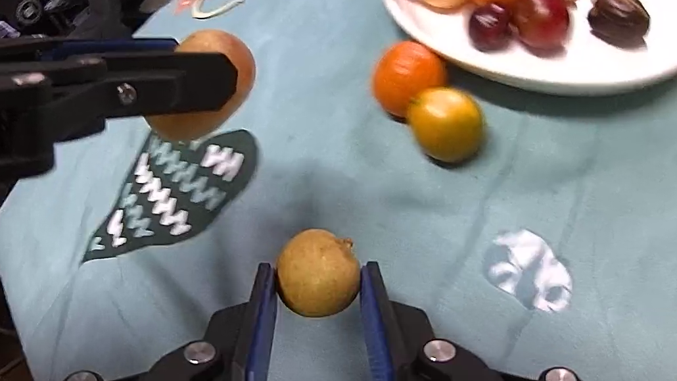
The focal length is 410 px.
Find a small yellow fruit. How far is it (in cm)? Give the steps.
Location: (317, 267)
Edge pixels: (315, 229), (320, 317)
Size in the image = √((320 - 315)² + (317 - 229)²) = 88 px
Physical size ≈ 2.7 cm
Depth = focal length × physical size / size in the image = 410 × 2.7 / 88 = 12.6 cm
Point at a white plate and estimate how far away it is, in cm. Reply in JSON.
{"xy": [590, 65], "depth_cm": 20.4}
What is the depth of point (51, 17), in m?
2.999
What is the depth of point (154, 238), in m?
0.261
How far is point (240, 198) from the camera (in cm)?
25.3
